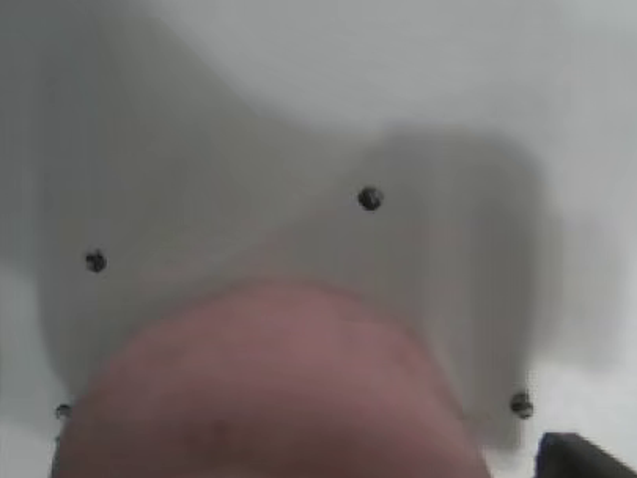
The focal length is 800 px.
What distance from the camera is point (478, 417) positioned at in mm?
142

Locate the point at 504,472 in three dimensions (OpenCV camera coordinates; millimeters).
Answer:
(33, 42, 145)

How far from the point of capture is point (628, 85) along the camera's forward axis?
0.130m

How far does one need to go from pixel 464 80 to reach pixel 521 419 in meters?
0.059

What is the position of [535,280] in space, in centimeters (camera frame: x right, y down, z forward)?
(3.6, 0.7, 13.7)

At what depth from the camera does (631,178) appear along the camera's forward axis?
13.3 cm

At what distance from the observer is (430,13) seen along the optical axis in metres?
0.127

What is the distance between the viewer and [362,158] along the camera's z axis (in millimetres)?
132

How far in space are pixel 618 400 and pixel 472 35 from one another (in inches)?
2.61

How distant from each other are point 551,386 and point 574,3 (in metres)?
0.062

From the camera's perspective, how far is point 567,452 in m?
0.112

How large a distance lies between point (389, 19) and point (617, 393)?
0.074 meters

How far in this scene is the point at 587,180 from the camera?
0.436 ft

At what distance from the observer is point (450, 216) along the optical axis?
0.134 meters

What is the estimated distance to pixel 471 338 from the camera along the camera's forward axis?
0.139 metres

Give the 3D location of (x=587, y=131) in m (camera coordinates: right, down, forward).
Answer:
(0.042, -0.017, 0.131)

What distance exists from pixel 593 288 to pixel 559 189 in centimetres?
1.8
